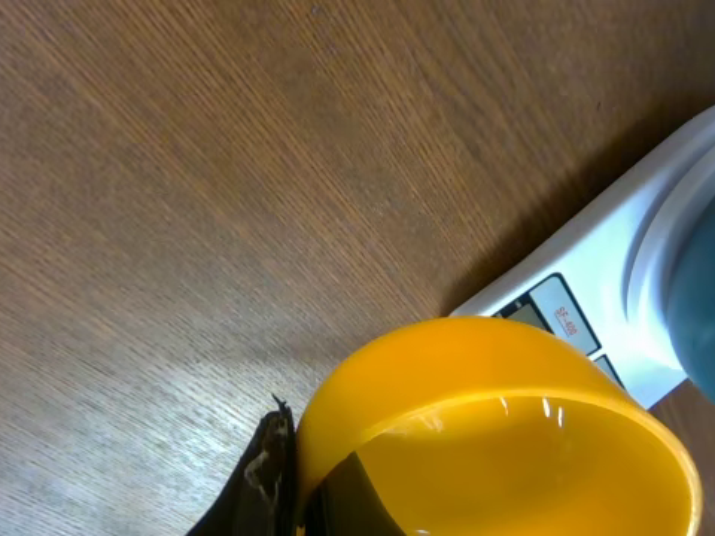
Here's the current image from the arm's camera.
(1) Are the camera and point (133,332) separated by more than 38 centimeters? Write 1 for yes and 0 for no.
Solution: 0
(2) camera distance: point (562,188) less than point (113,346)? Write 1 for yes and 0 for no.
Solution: 0
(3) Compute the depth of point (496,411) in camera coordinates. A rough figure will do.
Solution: 10 centimeters
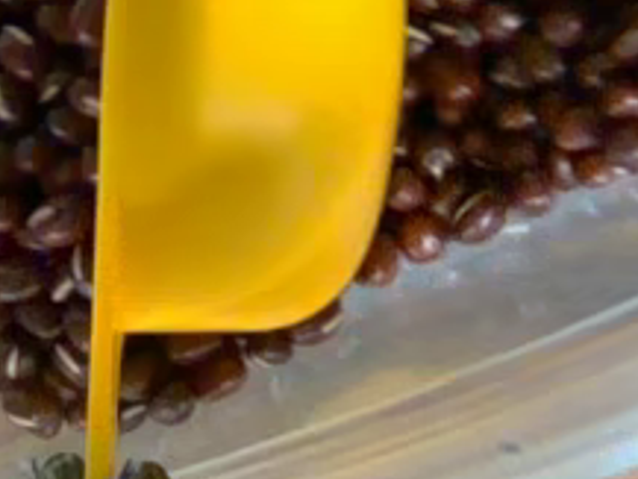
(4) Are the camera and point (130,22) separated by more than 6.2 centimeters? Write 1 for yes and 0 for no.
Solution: 1
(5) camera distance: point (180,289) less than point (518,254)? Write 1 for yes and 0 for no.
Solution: 1
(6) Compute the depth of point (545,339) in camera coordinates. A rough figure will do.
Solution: 16 centimeters
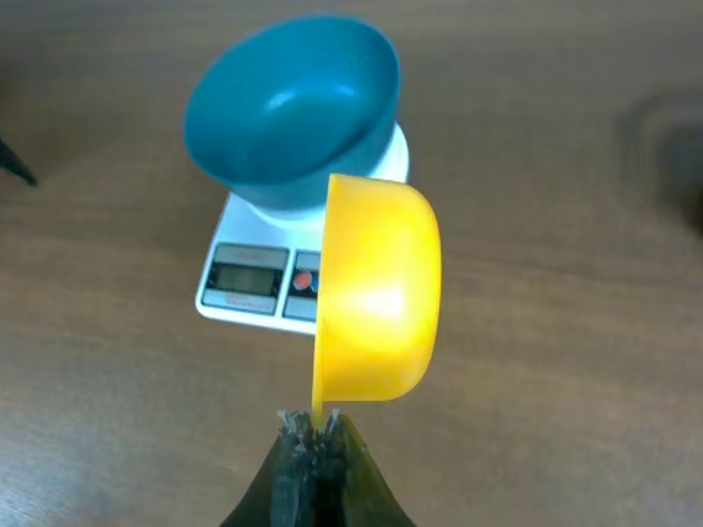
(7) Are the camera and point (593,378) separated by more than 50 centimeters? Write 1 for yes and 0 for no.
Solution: 0
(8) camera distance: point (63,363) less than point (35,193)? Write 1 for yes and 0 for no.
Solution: 1
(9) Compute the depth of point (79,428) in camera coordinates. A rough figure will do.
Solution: 37 centimeters
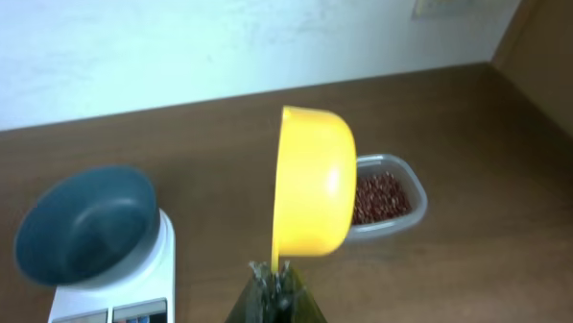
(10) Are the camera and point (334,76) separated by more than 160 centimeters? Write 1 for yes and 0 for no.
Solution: 0
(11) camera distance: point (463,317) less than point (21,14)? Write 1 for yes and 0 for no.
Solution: 1
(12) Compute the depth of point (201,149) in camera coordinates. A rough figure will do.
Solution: 59 centimeters
